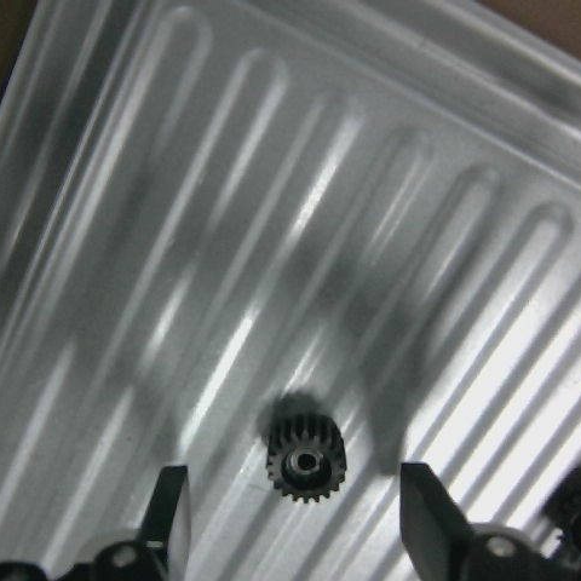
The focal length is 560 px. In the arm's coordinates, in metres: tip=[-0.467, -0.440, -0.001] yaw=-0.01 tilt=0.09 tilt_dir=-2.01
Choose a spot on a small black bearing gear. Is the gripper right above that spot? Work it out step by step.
Small black bearing gear: at (306, 460)
Where the gripper would land: (293, 493)
Offset right in the picture ≈ 0.004 m
Offset up in the picture ≈ 0.012 m
Picture right, in the arm's axes = (cos(yaw), sin(yaw)) = (cos(-0.01), sin(-0.01)) = (1.000, -0.010)
Picture up, in the arm's axes = (-sin(yaw), cos(yaw)) = (0.010, 1.000)
Move = offset right * picture right + offset up * picture up = 0.004 * (1.000, -0.010) + 0.012 * (0.010, 1.000) = (0.004, 0.012) m
Goal = tip + move = (-0.467, -0.440) + (0.004, 0.012) = (-0.463, -0.428) m
Length of the move = sqrt(0.004^2 + 0.012^2) = 0.013 m
Lined up (within 0.02 m)? 0.013 < 0.02, so yes
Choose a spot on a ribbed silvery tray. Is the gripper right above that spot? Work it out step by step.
Ribbed silvery tray: at (225, 218)
Where the gripper would land: (293, 493)
Offset right in the picture ≈ -0.017 m
Offset up in the picture ≈ 0.078 m
Picture right, in the arm's axes = (cos(yaw), sin(yaw)) = (cos(-0.01), sin(-0.01)) = (1.000, -0.010)
Picture up, in the arm's axes = (-sin(yaw), cos(yaw)) = (0.010, 1.000)
Move = offset right * picture right + offset up * picture up = -0.017 * (1.000, -0.010) + 0.078 * (0.010, 1.000) = (-0.016, 0.078) m
Goal = tip + move = (-0.467, -0.440) + (-0.016, 0.078) = (-0.483, -0.362) m
Length of the move = sqrt((-0.016)^2 + 0.078^2) = 0.080 m
Lined up (within 0.02 m)? 0.080 >= 0.02, so no
